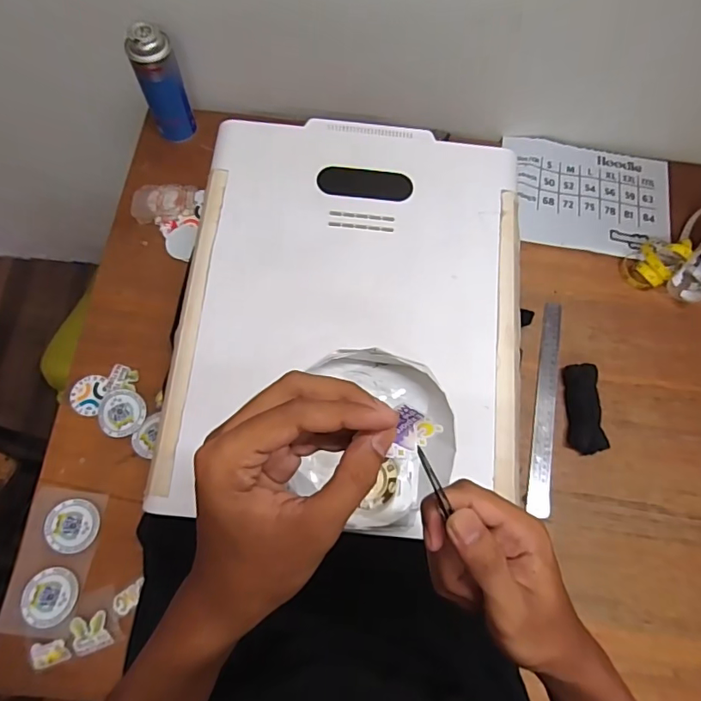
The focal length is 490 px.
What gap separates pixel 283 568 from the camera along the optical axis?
0.236 m

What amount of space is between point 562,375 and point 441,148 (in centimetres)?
37.9

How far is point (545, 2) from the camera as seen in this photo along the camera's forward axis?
974mm

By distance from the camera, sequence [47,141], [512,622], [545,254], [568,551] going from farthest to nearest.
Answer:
[47,141] → [545,254] → [568,551] → [512,622]

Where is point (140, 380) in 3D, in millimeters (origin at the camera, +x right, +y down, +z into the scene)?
(-304, 43, 715)

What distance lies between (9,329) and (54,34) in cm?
91.8

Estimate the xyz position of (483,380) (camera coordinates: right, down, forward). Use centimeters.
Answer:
(15.3, 3.5, 57.0)

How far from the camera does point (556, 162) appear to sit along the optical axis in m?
0.875

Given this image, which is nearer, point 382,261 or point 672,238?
point 382,261

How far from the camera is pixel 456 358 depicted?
57.9cm

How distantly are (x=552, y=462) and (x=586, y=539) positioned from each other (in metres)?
0.109

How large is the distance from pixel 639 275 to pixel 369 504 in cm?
59.6

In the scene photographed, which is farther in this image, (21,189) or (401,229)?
(21,189)

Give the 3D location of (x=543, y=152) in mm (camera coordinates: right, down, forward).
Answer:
(345, -354, 882)

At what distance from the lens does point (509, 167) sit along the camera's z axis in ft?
2.151

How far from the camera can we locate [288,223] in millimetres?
618

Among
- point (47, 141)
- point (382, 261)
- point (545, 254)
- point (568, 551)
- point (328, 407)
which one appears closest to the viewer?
point (328, 407)

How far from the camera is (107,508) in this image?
2.162ft

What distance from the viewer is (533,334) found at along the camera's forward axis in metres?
0.776

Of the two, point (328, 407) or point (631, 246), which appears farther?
point (631, 246)

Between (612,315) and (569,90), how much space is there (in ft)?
1.844

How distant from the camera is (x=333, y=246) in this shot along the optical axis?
0.612 metres

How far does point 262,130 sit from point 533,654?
642 mm
